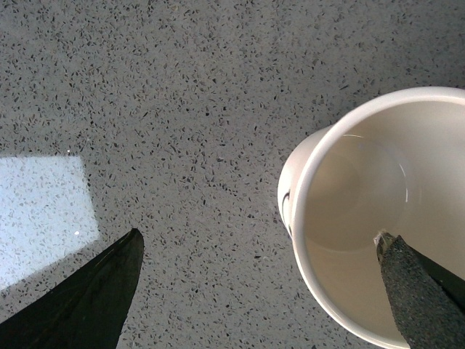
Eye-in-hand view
How far to the left or right of where the gripper is pointing is the mug?
Options: 0.086 m right | 0.086 m left
0.086 m right
Can you tell how far the mug is from the camera?
Options: 0.519 m | 0.304 m | 0.104 m | 0.178 m
0.178 m
